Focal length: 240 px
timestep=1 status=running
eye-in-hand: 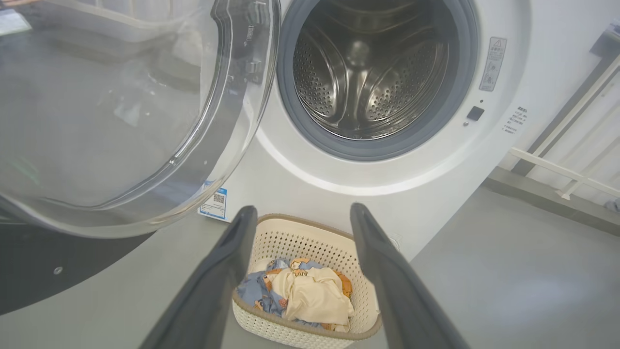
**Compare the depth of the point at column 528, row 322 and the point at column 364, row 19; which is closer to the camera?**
the point at column 364, row 19

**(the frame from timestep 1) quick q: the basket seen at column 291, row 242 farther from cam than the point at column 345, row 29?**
yes

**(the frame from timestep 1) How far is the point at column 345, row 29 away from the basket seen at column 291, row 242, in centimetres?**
~44.5 centimeters

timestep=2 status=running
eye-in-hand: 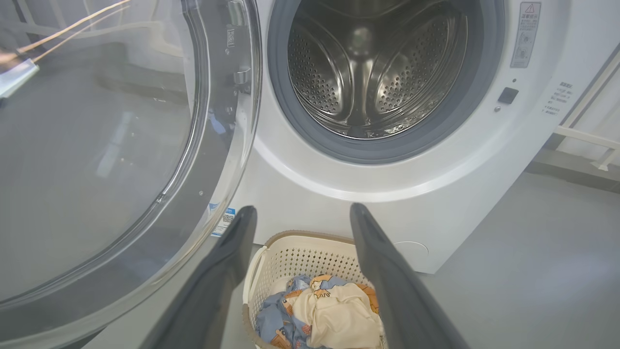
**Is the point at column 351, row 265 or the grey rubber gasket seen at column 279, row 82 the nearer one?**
the grey rubber gasket seen at column 279, row 82

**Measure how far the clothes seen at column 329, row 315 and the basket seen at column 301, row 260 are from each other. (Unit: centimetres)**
~13.1 centimeters

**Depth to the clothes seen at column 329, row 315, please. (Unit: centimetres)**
~40.8 centimeters

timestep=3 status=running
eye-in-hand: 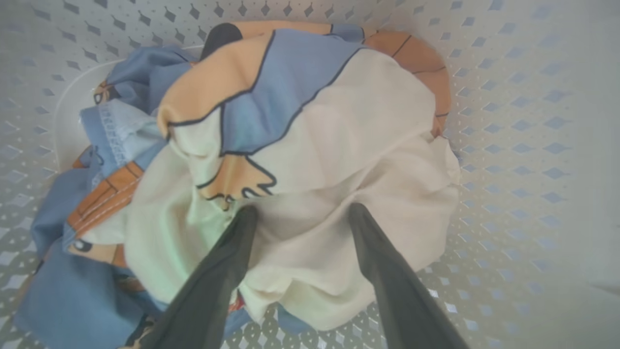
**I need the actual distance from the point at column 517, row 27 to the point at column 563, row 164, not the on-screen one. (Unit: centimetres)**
~6.1 centimeters

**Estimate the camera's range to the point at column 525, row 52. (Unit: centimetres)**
~9.4 centimeters

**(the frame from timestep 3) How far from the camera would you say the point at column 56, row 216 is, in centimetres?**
~11.3 centimeters

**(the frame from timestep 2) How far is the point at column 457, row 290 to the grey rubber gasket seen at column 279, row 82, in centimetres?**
~62.3 centimeters

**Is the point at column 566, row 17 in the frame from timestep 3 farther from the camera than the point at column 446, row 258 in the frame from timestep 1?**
no

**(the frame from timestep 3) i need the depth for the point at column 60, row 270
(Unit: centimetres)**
~10.4 centimeters

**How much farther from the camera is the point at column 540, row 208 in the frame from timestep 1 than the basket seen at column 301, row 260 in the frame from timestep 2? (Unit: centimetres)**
77.1 centimeters

